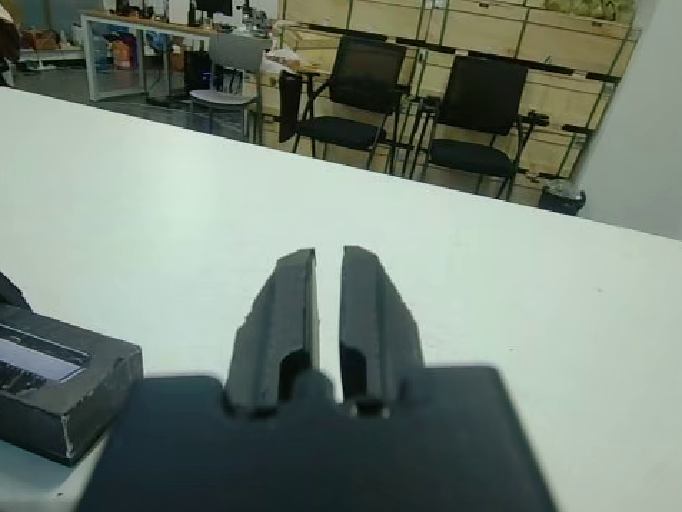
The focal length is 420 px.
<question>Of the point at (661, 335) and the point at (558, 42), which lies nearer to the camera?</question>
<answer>The point at (661, 335)</answer>
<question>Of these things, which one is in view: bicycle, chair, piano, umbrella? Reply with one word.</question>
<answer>Chair</answer>
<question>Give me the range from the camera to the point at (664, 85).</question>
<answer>Approx. 2.18 m</answer>
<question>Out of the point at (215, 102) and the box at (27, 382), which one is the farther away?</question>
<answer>The point at (215, 102)</answer>
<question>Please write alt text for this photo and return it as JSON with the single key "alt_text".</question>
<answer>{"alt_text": "View from a robot gripper over a white tabletop in a workshop, with chairs and stacked wooden crates behind it"}</answer>
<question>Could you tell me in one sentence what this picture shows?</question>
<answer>A dark two-fingered gripper reaches over a large white table, with a dark box at the left and chairs and wooden crates in the background.</answer>
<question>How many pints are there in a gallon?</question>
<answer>Eight pints</answer>
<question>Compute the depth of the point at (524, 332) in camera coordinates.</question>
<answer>Approx. 0.35 m</answer>
